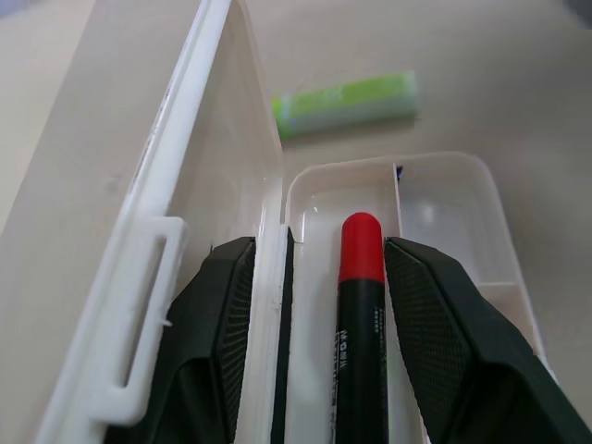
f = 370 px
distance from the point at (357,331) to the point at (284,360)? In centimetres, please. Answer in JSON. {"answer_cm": 3.4}
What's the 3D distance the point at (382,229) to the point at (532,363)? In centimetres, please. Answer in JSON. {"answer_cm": 10.9}
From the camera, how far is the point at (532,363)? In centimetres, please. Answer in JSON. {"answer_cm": 5.8}
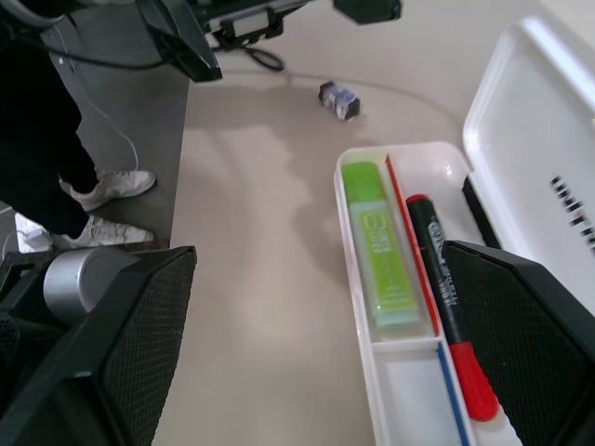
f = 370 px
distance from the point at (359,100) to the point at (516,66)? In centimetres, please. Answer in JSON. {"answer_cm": 12.5}
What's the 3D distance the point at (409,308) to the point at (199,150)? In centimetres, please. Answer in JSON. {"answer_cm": 20.3}
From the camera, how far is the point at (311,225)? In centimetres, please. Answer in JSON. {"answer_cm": 24.7}
